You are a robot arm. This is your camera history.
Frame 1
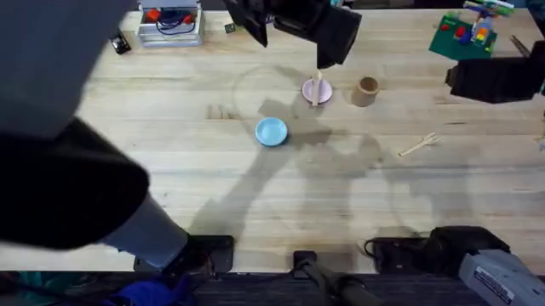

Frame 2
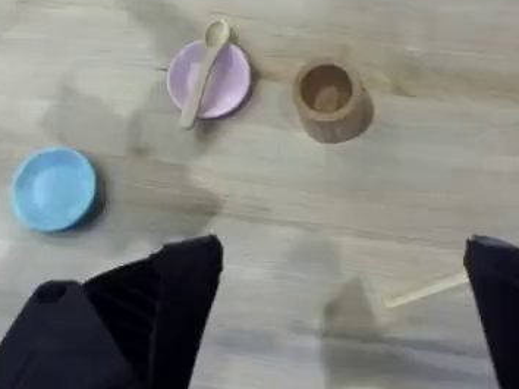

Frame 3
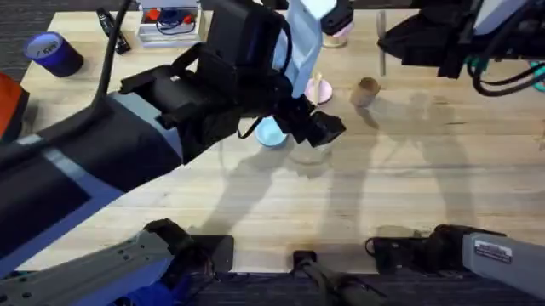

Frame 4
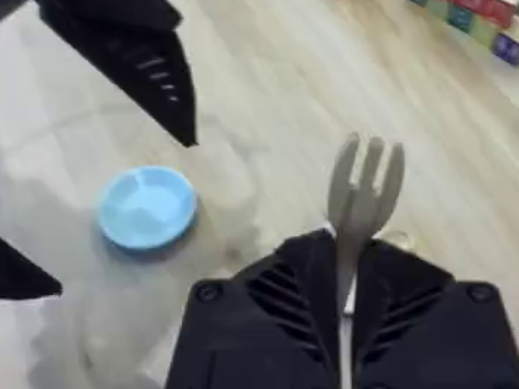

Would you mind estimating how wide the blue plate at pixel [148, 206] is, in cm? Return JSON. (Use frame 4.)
{"answer_cm": 8.1}
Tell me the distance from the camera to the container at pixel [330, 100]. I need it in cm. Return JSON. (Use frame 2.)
{"answer_cm": 47.8}
